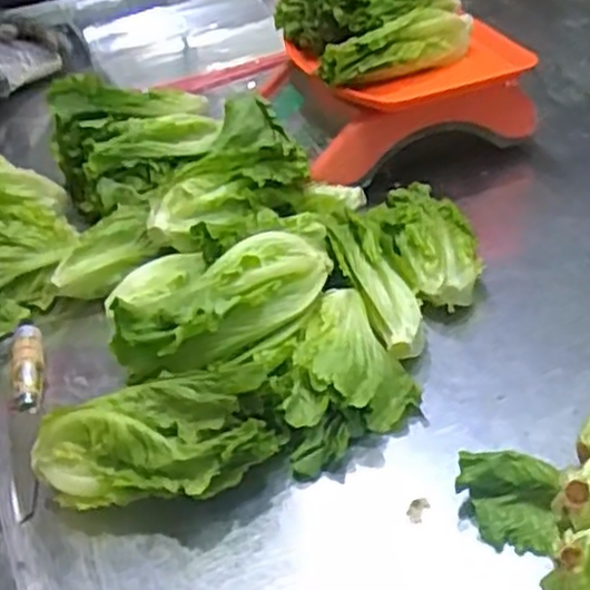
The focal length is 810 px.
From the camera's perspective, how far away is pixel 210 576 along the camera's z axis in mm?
572

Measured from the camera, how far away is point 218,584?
565 millimetres

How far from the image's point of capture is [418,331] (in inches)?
27.51

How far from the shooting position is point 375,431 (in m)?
0.650

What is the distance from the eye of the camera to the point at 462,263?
2.472ft

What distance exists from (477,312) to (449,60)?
0.328 meters

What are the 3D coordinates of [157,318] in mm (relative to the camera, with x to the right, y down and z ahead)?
(-108, 19, 664)

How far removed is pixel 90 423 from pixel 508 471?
0.980 feet

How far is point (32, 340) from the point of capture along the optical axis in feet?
2.487

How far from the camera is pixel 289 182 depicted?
832 mm

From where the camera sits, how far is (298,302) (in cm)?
71.5

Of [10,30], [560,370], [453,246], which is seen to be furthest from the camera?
[10,30]

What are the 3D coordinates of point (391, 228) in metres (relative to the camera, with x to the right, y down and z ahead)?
(0.094, -0.064, 0.783)

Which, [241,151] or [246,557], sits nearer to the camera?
[246,557]

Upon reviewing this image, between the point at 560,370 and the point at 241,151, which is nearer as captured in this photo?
the point at 560,370

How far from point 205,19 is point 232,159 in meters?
0.692

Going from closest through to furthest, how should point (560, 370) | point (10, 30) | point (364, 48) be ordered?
1. point (560, 370)
2. point (364, 48)
3. point (10, 30)

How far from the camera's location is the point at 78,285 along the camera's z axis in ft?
2.695

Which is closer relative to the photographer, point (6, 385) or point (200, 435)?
point (200, 435)

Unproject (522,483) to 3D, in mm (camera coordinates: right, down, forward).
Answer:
(160, 133, 561)

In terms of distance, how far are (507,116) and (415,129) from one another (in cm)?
12.4

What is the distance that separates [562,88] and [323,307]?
0.623 m

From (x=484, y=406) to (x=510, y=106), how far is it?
424 mm
